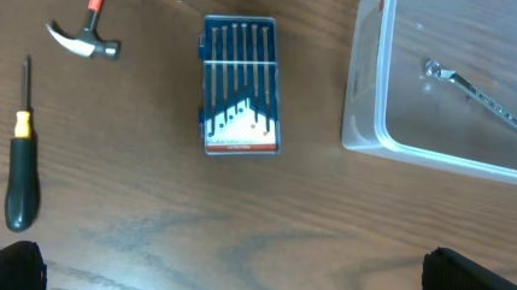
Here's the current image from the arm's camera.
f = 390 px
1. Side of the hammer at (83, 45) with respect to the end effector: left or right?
Left for the hammer at (83, 45).
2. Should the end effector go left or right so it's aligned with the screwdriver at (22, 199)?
I'm going with left.
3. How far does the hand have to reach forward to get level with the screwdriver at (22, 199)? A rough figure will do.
Approximately 19 cm.
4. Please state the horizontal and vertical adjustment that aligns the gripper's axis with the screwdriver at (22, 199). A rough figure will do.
You'd move 17 cm to the left and 12 cm down.
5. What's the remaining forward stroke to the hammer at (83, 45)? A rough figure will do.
I'd say 28 cm.
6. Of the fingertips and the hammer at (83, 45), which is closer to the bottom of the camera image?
The fingertips are closer to the bottom edge than the hammer at (83, 45).
